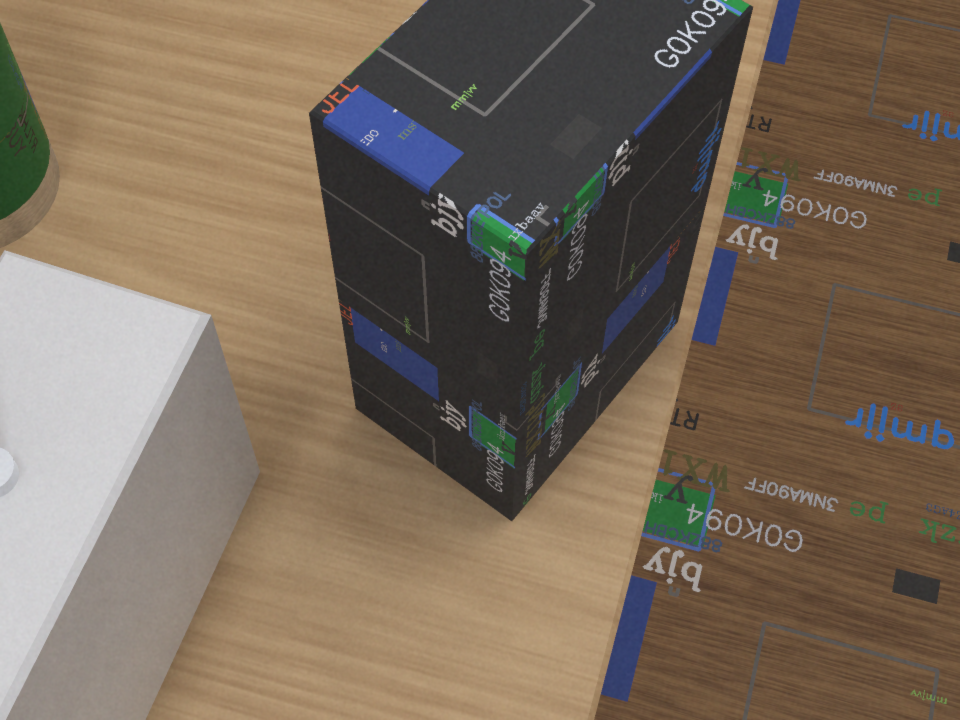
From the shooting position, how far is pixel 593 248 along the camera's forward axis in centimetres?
38.7

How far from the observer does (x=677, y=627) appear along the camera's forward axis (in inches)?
55.70

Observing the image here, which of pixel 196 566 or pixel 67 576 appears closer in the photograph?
pixel 67 576

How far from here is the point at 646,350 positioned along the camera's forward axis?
1.671 ft

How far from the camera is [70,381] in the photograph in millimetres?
392

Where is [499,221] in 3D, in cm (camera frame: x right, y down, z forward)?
(0.5, -3.3, 34.9)

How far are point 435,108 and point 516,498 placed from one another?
15.5cm

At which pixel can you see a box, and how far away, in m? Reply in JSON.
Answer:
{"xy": [519, 217], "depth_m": 0.350}

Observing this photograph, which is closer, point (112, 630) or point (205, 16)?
point (112, 630)

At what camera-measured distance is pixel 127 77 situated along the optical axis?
0.579 meters

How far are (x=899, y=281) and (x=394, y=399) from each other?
1.230 metres

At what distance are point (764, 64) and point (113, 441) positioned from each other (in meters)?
1.479

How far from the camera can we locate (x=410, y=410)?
47.4 cm

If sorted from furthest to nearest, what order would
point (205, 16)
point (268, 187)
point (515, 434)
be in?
point (205, 16), point (268, 187), point (515, 434)

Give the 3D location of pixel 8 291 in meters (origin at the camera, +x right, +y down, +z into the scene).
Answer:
(-0.130, -0.019, 0.405)

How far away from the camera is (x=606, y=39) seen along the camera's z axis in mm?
376

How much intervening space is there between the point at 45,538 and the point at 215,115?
0.244 m

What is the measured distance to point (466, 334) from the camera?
40.1 centimetres
